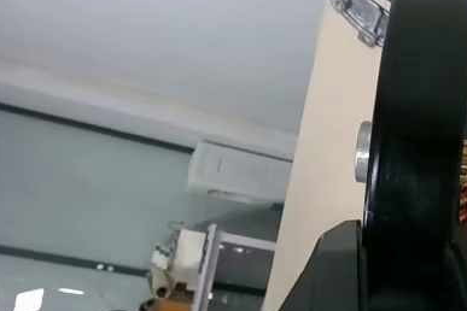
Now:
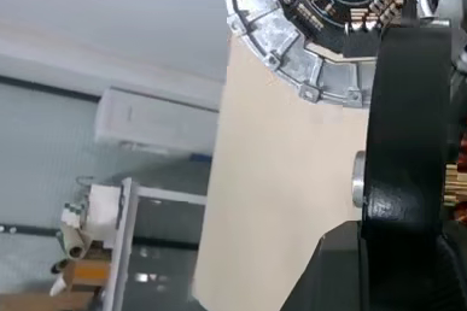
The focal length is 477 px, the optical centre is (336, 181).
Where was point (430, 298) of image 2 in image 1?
on the gripper
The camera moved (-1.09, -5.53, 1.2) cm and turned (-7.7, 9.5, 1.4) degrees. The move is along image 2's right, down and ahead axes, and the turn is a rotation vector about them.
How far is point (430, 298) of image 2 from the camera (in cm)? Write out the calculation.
Match in image 1: it moves with the camera, so can't triangulate
Depth by eye: about 8.7 cm
